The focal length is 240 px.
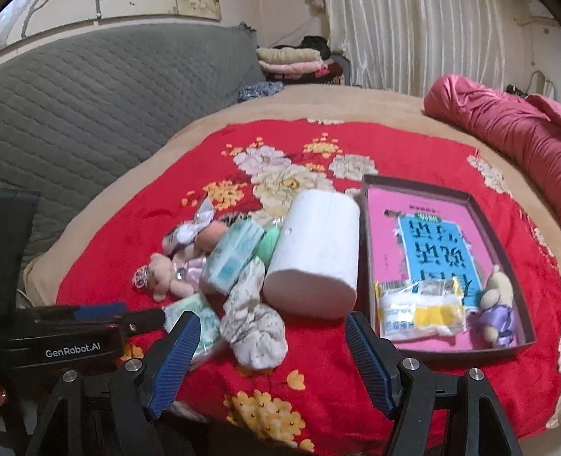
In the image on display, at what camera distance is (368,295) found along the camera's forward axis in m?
0.217

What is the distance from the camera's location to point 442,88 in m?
0.790

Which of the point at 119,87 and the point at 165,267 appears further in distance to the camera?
the point at 119,87

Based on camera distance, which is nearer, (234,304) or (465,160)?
(234,304)

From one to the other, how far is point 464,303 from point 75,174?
87.5 centimetres

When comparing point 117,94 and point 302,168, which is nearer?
point 302,168

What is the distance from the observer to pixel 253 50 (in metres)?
1.503

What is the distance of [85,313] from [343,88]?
1.747 meters

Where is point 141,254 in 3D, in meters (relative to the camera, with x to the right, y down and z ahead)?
(-0.216, 0.037, 0.332)

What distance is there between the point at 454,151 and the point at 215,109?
110.0 cm

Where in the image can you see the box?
[519, 296]

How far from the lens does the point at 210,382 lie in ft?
0.639

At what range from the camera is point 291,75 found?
1682 mm

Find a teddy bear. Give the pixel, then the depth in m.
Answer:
(167,282), 0.265 m

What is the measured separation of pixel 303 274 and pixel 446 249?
23.5 cm

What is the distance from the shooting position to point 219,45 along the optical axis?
3.652 feet

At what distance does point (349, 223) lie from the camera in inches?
9.83

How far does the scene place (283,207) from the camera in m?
0.393

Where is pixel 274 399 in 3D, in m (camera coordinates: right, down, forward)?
(-0.005, 0.154, 0.179)

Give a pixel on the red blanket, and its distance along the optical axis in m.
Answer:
(129, 233), 0.372 m

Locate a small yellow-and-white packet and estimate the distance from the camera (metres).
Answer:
(420,316), 0.200 metres

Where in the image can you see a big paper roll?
(314, 265)

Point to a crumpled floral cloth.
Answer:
(253,324)
